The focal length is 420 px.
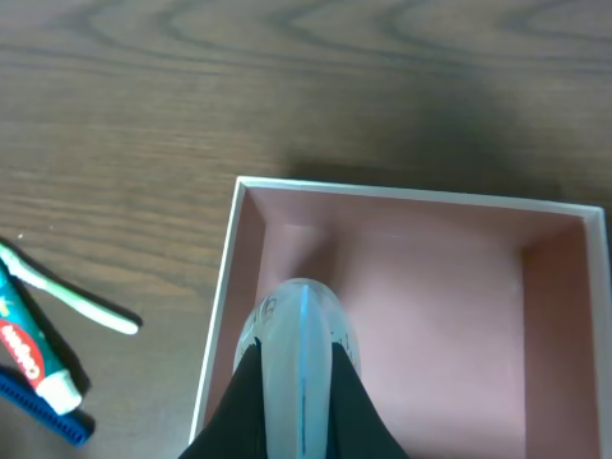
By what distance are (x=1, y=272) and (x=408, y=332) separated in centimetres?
30.7

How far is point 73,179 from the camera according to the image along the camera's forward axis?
1.107 feet

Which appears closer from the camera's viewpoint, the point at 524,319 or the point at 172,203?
the point at 524,319

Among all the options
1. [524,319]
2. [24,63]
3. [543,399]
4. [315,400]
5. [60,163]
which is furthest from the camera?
[24,63]

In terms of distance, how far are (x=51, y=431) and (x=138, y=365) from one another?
7.4 centimetres

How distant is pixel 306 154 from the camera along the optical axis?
0.329m

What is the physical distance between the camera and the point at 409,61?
0.345m

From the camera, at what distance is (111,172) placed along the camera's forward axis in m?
0.337

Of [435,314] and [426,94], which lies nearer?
[435,314]

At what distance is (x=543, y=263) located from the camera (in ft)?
0.857

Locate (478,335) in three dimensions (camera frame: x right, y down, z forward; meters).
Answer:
(0.117, 0.072, 0.282)

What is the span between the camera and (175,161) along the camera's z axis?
33.5cm

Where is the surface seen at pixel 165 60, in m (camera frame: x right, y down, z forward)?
(-0.125, -0.150, 0.363)

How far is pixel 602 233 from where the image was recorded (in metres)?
0.206

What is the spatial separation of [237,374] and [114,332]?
26.2 centimetres

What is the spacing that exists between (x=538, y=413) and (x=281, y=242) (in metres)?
0.198

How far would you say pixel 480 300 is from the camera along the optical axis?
28.8cm
